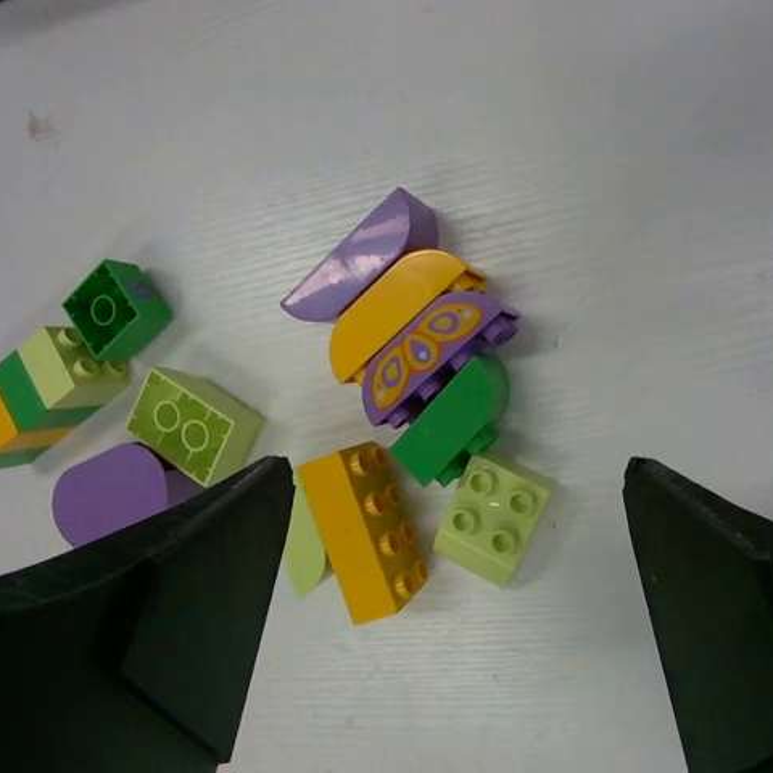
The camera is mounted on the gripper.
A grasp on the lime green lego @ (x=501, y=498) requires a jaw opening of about 30 millimetres.
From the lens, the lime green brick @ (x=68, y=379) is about 267 millimetres away.
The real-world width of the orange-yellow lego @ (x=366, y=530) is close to 34 millimetres.
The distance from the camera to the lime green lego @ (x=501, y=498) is 231 millimetres.
